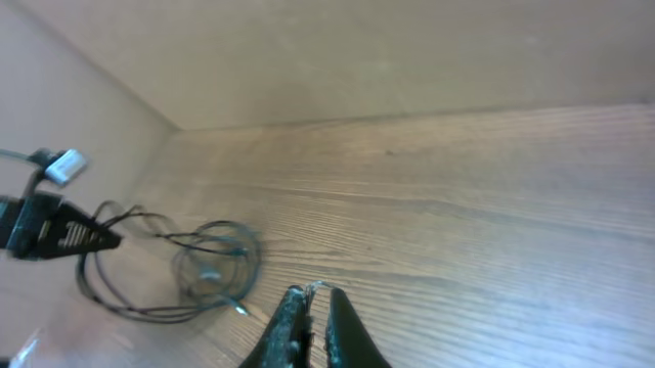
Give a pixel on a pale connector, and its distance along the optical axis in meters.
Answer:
(62, 163), 0.392 meters

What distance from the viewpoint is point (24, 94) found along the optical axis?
2.735 ft

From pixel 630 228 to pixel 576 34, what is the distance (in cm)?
20.4

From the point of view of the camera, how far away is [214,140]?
36.14 inches

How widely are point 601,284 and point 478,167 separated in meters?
0.187

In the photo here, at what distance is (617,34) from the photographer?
1.076 ft

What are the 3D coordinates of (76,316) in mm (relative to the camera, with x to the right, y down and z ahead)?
(-626, 338, 828)

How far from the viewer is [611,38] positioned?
0.333 metres

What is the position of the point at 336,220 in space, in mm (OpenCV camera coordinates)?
(18, 61, 533)

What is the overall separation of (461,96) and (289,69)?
29.4 centimetres

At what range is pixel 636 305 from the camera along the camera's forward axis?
29.4cm

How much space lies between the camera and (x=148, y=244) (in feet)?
2.676

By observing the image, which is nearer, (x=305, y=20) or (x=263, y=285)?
(x=305, y=20)

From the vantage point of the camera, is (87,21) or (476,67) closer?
(476,67)

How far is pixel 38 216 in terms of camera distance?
0.361m

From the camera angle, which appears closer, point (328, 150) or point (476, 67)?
point (476, 67)

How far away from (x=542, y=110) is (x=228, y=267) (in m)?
0.558

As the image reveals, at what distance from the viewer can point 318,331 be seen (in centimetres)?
44.4
